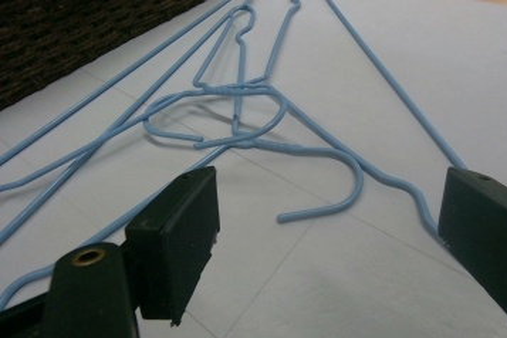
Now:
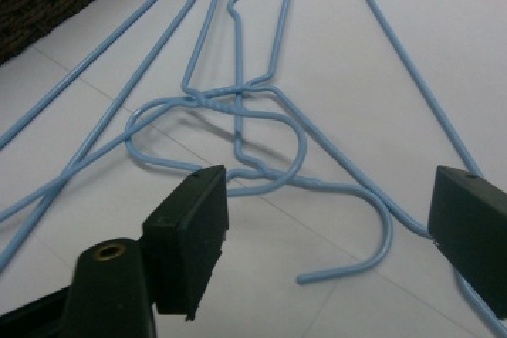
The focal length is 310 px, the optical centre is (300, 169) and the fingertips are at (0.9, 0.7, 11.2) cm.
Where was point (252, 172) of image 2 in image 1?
[245, 143]
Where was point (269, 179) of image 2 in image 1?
[259, 148]
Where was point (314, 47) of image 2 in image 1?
[304, 59]
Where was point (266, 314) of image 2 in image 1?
[248, 247]
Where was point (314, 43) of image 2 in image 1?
[304, 57]
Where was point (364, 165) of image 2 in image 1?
[340, 136]
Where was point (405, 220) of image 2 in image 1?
[375, 174]
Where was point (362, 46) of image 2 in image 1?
[343, 57]
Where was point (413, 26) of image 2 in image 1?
[386, 43]
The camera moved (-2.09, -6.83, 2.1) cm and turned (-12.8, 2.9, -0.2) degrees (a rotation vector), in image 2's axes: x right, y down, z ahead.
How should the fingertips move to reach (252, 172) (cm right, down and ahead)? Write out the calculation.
In image 1: (245, 143)
Lens distortion: small
With the camera's turn undone = (245, 143) rotated by (12.8, -2.9, 0.2) degrees = (226, 70)
Shift in y = 70 - 172 = -102 px
Pixels from centre = 70 - 169 = -99 px
Depth = (focal length * move down - pixels from centre * move ahead) / shift = (310 * (-6.83) - (-99) * 2.1) / (-102) = (-2117.3 - (-207.9)) / (-102) = -1909.4 / (-102) = 18.7 cm
Right of the camera = (x - centre x) * depth / focal length = (252 - 300) * 18.7 / 310 = -2.9 cm
Down from the camera = (y - centre y) * depth / focal length = (172 - 169) * 18.7 / 310 = 0.2 cm
Offset = (right, down, depth) - fingertips = (-2.9, 0.2, 18.7) - (0.9, 0.7, 11.2) = (-3.8, -0.5, 7.5) cm
Between the fingers? no
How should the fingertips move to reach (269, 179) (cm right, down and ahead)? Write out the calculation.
In image 1: (259, 148)
Lens distortion: small
With the camera's turn undone = (259, 148) rotated by (12.8, -2.9, 0.2) degrees = (241, 75)
Shift in y = 75 - 179 = -104 px
Pixels from centre = 75 - 169 = -94 px
Depth = (focal length * move down - pixels from centre * move ahead) / shift = (310 * (-6.83) - (-94) * 2.1) / (-104) = (-2117.3 - (-197.4)) / (-104) = -1919.9 / (-104) = 18.5 cm
Right of the camera = (x - centre x) * depth / focal length = (269 - 300) * 18.5 / 310 = -1.9 cm
Down from the camera = (y - centre y) * depth / focal length = (179 - 169) * 18.5 / 310 = 0.6 cm
Offset = (right, down, depth) - fingertips = (-1.9, 0.6, 18.5) - (0.9, 0.7, 11.2) = (-2.8, -0.1, 7.3) cm
Between the fingers? no
